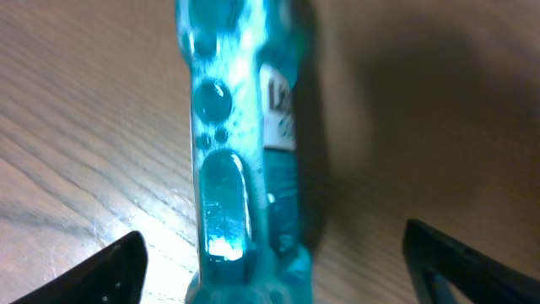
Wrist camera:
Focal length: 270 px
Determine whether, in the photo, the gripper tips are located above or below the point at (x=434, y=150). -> below
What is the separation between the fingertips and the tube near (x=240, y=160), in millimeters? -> 36 mm
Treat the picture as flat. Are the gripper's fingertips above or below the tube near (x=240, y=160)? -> below
